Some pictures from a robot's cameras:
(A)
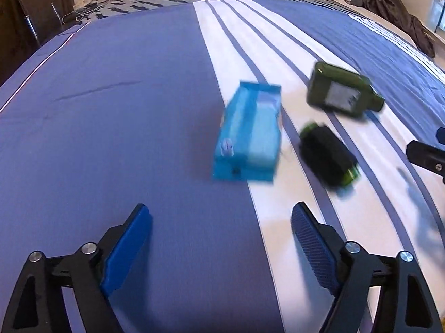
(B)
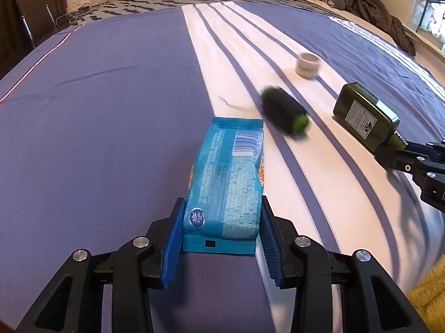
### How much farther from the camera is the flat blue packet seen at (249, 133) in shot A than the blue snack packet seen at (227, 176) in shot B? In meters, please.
0.023 m

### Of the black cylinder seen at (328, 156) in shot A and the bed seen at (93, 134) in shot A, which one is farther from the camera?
The bed

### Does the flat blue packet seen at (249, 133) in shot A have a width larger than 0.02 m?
Yes

